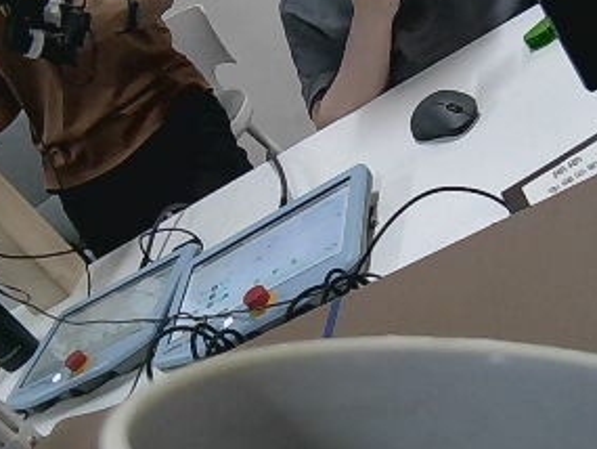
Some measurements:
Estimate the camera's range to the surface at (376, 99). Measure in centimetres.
146.4 centimetres.

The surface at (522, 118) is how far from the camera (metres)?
1.106 metres.

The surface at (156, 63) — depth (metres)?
1.946 metres.

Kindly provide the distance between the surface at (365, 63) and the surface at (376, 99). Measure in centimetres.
5.5 centimetres.

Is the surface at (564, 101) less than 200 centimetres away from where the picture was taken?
Yes.

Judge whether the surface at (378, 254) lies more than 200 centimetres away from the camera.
No.

